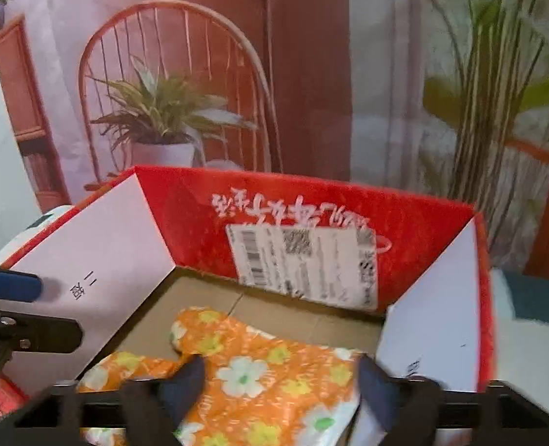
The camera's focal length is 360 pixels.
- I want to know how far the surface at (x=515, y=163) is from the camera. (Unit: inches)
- Approximately 15.8 in.
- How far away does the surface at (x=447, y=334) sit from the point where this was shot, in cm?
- Approximately 17.4 cm.
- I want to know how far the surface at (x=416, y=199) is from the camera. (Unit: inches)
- Approximately 9.5 in.
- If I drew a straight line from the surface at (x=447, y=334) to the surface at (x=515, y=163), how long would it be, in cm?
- Approximately 34.9 cm.
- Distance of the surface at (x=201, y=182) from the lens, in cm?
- Approximately 31.5 cm.
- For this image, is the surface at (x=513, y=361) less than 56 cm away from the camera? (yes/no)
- Yes.
